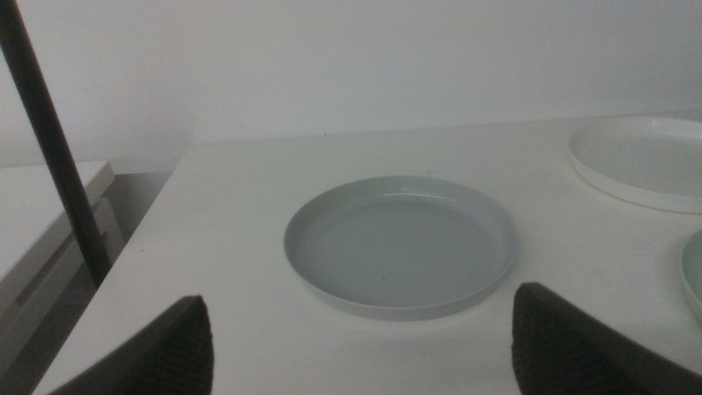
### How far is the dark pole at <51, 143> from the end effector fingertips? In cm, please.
38.0 cm

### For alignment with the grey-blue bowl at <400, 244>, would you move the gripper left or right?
right

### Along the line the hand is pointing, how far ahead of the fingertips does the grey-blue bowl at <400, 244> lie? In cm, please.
26.8 cm

